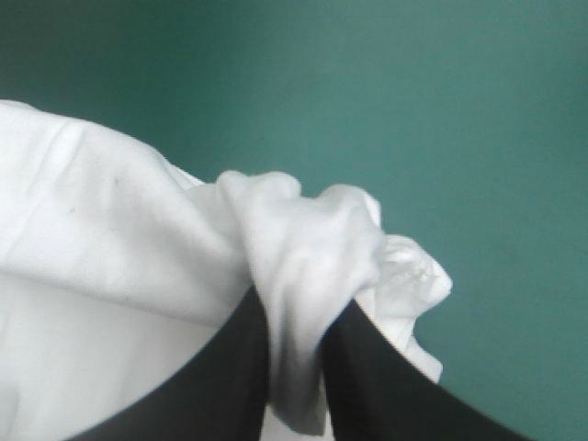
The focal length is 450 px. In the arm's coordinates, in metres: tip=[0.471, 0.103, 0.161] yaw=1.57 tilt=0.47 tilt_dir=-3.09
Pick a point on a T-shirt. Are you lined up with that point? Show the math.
T-shirt: at (303, 258)
Where the gripper would land: (298, 318)
Offset right in the picture ≈ 0.001 m
Offset up in the picture ≈ 0.016 m
Picture right, in the arm's axes = (cos(yaw), sin(yaw)) = (cos(1.57), sin(1.57)) = (0.001, 1.000)
Picture up, in the arm's axes = (-sin(yaw), cos(yaw)) = (-1.000, 0.001)
Move = offset right × picture right + offset up × picture up = 0.001 × (0.001, 1.000) + 0.016 × (-1.000, 0.001) = (-0.016, 0.001) m
New position = tip + move = (0.471, 0.103) + (-0.016, 0.001) = (0.455, 0.104) m
Length of the move = √((-0.016)² + 0.001²) = 0.016 m
Lined up (within 0.02 m)? 0.016 < 0.02, so yes
